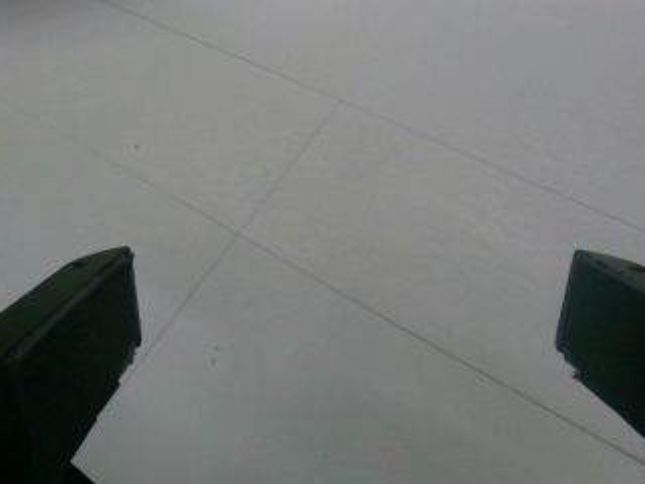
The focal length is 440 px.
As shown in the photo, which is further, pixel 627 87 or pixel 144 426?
pixel 627 87

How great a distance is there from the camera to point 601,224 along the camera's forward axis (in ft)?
0.647

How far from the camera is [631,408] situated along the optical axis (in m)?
0.081

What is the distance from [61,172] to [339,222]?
0.142m

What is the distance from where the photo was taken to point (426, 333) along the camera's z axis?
17.6 cm

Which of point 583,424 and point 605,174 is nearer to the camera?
point 583,424

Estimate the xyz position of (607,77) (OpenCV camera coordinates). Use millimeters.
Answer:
(150, -87, 236)

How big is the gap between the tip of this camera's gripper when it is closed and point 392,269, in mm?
80

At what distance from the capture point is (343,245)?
194 millimetres

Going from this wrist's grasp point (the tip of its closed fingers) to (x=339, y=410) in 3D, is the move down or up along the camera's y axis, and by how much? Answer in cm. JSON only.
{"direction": "down", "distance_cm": 5.6}

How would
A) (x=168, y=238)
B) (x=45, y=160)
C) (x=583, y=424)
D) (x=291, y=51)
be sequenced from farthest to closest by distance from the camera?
(x=291, y=51)
(x=45, y=160)
(x=168, y=238)
(x=583, y=424)

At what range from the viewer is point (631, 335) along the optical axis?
0.261 feet

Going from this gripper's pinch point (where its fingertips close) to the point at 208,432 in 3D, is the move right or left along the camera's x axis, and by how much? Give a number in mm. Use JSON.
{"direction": "left", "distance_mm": 47}

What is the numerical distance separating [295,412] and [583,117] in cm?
19.9

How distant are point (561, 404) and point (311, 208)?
12.6 cm

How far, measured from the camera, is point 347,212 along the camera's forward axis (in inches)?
7.92

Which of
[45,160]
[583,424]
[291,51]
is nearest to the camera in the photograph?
[583,424]

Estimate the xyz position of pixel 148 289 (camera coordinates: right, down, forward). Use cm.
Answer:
(-7.5, 2.0, 18.6)

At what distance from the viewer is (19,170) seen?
8.47 inches

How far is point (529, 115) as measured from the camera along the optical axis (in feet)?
0.738

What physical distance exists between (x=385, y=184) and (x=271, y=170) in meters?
0.055

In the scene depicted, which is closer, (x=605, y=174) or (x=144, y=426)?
(x=144, y=426)

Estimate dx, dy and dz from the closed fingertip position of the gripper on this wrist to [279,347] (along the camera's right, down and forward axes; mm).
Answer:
(-22, 36, 61)

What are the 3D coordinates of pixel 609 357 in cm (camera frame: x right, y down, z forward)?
(5.4, 2.2, 8.5)

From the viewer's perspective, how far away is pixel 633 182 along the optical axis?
8.14 inches

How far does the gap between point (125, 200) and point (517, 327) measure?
18.2 cm

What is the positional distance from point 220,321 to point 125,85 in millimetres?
150
